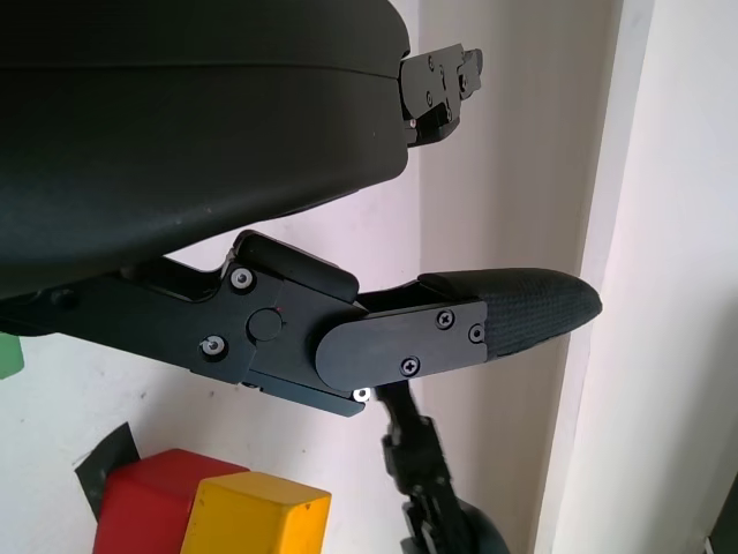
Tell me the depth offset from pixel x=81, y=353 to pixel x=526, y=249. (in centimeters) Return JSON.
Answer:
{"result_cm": 39}
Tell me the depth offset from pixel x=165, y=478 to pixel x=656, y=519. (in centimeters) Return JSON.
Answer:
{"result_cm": 50}
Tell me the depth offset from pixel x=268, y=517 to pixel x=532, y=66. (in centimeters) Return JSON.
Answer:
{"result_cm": 32}
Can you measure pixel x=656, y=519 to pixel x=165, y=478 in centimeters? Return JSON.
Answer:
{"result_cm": 79}
